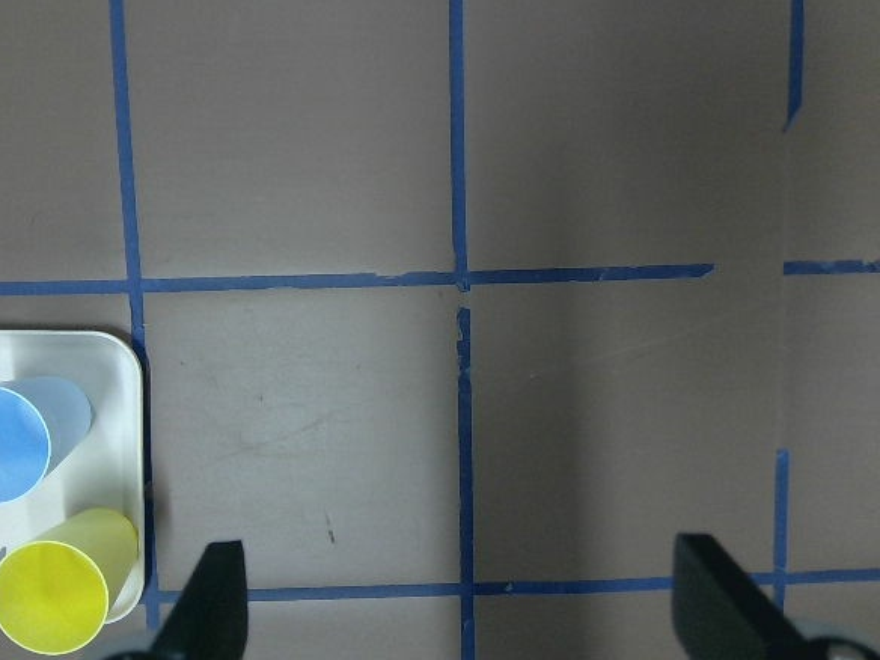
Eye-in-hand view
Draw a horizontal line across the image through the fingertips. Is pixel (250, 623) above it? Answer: nope
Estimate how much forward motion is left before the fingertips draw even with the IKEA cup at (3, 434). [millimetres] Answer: around 316 mm
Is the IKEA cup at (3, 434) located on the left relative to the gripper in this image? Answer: yep
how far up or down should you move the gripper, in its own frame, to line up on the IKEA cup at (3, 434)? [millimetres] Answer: down by 72 mm
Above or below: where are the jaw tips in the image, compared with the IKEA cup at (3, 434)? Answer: below
